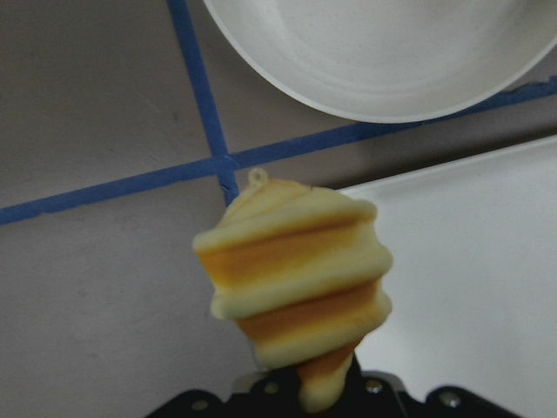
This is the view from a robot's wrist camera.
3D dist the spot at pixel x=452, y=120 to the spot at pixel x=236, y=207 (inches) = 6.1
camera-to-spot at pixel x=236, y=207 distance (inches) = 5.2
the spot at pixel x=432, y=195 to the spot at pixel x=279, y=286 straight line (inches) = 6.0
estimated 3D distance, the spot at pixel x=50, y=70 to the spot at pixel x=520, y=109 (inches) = 10.4
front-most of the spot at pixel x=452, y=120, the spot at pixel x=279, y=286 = spot at pixel x=279, y=286
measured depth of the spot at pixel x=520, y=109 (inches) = 8.8
